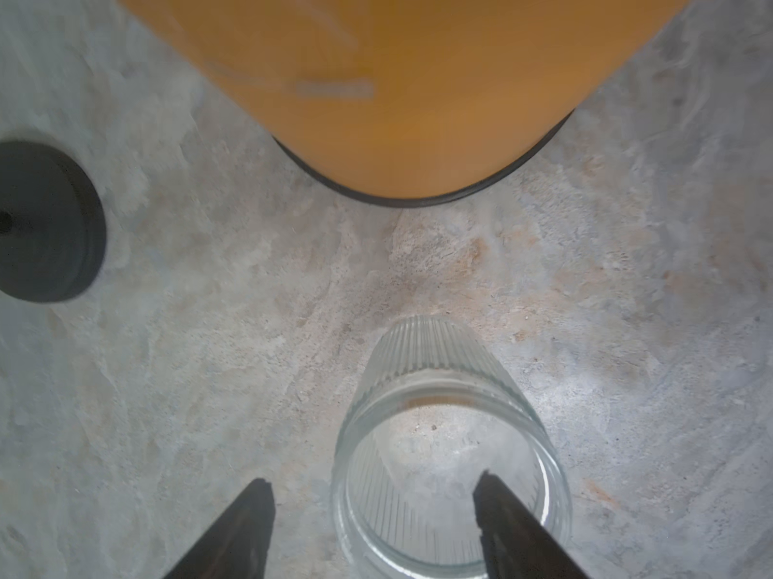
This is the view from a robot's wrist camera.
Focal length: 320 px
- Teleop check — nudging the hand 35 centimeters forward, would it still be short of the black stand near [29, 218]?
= No.
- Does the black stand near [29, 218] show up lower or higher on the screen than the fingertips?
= Higher.
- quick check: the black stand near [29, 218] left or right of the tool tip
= left
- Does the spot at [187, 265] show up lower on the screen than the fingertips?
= No.
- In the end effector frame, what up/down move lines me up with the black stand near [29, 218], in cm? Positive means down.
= -3.5
